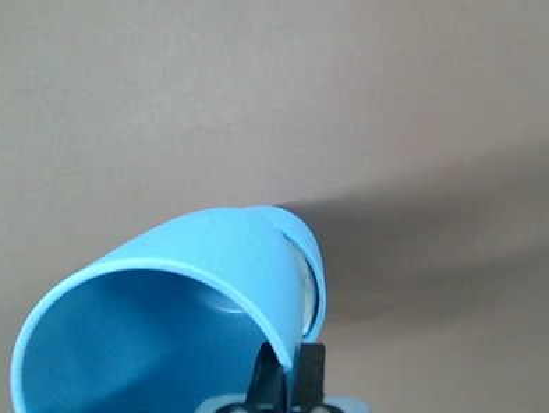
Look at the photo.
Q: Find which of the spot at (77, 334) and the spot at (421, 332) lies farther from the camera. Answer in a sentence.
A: Ranking the spot at (77, 334) and the spot at (421, 332) by depth, the farther comes out as the spot at (421, 332).
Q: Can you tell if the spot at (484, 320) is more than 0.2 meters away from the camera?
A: yes
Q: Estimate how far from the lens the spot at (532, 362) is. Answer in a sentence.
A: Measured from the camera, the spot at (532, 362) is 0.348 meters away.
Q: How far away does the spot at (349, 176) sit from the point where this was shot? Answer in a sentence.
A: From the viewpoint of this photo, the spot at (349, 176) is 0.345 meters away.
